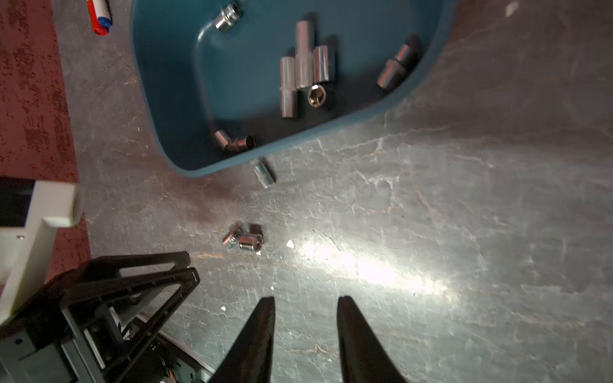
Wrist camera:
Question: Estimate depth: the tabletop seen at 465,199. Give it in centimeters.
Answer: 16.2 centimeters

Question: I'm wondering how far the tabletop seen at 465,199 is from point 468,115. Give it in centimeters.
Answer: 5.6 centimeters

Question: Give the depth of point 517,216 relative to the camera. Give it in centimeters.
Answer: 15.0 centimeters

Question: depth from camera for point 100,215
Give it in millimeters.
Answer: 436 millimeters

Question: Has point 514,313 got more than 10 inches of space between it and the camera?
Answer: no

